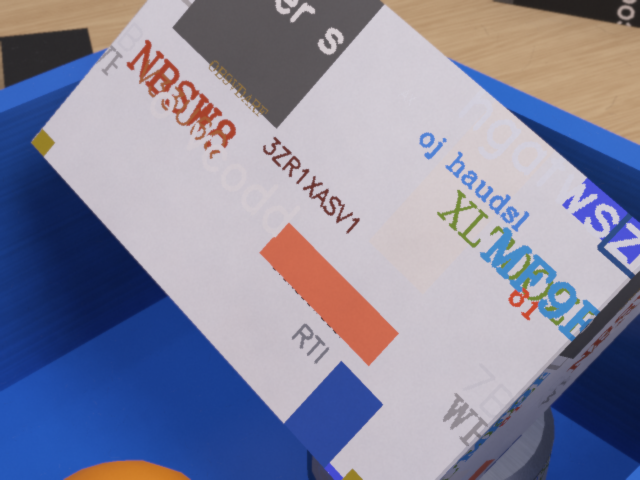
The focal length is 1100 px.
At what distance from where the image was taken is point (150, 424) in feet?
1.369

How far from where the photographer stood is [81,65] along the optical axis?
397mm

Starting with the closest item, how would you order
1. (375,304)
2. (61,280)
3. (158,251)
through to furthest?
1. (375,304)
2. (158,251)
3. (61,280)

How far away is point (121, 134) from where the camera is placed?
1.103 feet

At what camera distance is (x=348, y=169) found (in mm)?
308

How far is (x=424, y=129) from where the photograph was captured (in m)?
0.301

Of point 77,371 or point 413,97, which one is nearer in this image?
point 413,97

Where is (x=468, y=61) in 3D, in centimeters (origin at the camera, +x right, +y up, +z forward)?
(8.8, 10.6, 65.4)

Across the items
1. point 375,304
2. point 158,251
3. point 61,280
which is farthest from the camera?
point 61,280

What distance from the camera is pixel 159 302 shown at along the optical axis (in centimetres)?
47.3

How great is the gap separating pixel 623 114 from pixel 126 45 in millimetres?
352

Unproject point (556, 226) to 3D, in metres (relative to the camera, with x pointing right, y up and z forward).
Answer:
(0.061, 0.003, 0.284)

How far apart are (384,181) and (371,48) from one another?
38 millimetres

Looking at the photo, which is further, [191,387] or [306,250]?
[191,387]

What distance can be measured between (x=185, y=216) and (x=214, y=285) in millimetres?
23

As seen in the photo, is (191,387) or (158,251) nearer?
(158,251)

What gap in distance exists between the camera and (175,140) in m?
0.329

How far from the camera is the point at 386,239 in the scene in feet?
0.986

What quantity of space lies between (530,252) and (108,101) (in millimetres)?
139

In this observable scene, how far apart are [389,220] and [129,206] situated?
8.2 centimetres

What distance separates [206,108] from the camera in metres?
0.327

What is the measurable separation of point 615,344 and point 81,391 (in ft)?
0.665

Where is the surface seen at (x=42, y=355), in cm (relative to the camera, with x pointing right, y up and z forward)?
(-11.0, -4.6, 43.7)
